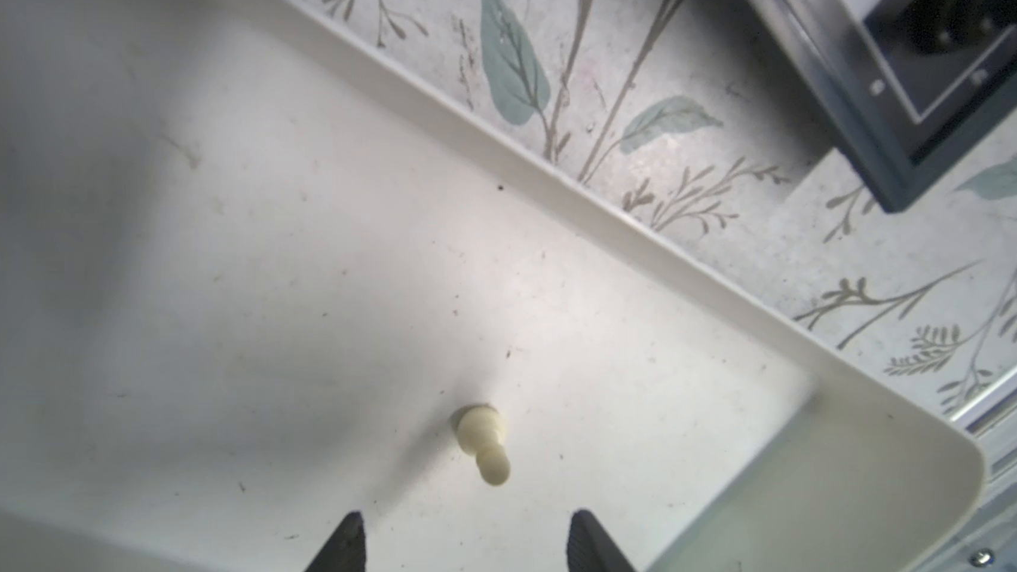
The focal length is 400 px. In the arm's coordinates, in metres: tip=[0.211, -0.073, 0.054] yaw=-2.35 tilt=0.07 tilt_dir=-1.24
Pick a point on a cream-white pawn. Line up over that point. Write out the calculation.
Cream-white pawn: at (480, 432)
Going straight down, the gripper lands at: (458, 436)
Error right in the picture ~ 0.006 m
Error up in the picture ~ 0.003 m
Picture right, in the arm's axes = (cos(yaw), sin(yaw)) = (cos(-2.35), sin(-2.35)) = (-0.703, -0.711)
Picture up, in the arm's axes = (-sin(yaw), cos(yaw)) = (0.711, -0.703)
Move = error right * picture right + error up * picture up = 0.006 * (-0.703, -0.711) + 0.003 * (0.711, -0.703) = (-0.002, -0.006) m
Goal = tip + move = (0.211, -0.073) + (-0.002, -0.006) = (0.209, -0.079) m
Distance to move = sqrt((-0.002)**2 + (-0.006)**2) = 0.006 m
Lined up before the move (within 0.02 m)? 0.006 < 0.02, so yes
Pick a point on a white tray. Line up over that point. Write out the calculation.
White tray: at (233, 257)
Going straight down, the gripper lands at: (458, 436)
Error right in the picture ~ -0.060 m
Error up in the picture ~ 0.053 m
Picture right, in the arm's axes = (cos(yaw), sin(yaw)) = (cos(-2.35), sin(-2.35)) = (-0.703, -0.711)
Picture up, in the arm's axes = (-sin(yaw), cos(yaw)) = (0.711, -0.703)
Move = error right * picture right + error up * picture up = -0.060 * (-0.703, -0.711) + 0.053 * (0.711, -0.703) = (0.080, 0.005) m
Goal = tip + move = (0.211, -0.073) + (0.080, 0.005) = (0.291, -0.068) m
Distance to move = sqrt(0.080**2 + 0.005**2) = 0.080 m
Lined up before the move (within 0.02 m)? 0.080 >= 0.02, so no
